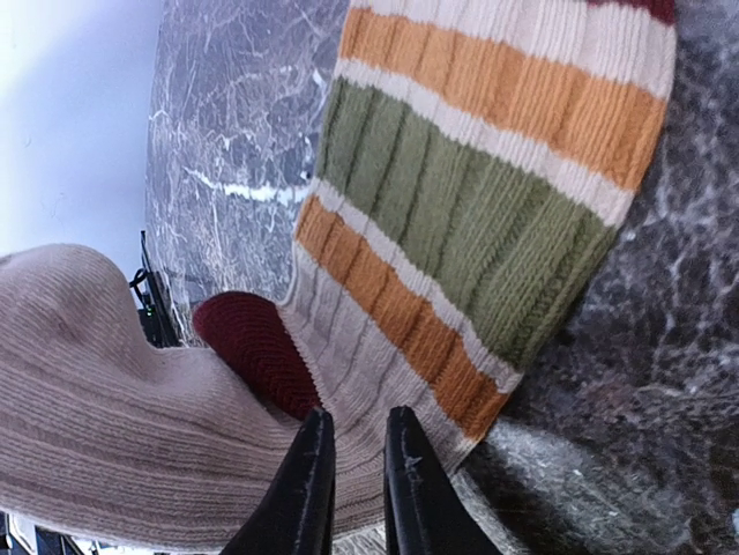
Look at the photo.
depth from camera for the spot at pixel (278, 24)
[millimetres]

Approx. 139 mm.

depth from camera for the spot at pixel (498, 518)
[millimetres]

Approx. 80 mm.

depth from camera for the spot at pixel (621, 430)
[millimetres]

Approx. 56 mm.

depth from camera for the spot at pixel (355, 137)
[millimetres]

Approx. 99 mm.

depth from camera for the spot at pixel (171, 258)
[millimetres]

Approx. 354 mm.

